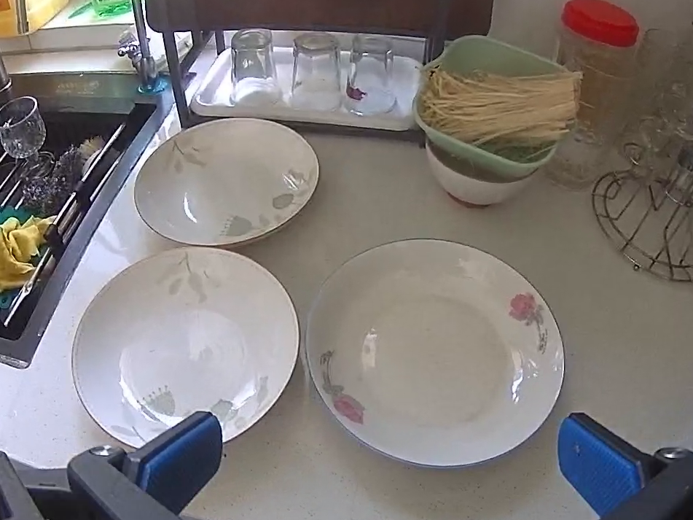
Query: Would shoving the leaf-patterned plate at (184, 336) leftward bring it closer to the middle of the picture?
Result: no
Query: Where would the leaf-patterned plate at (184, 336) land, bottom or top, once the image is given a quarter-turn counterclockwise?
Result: bottom
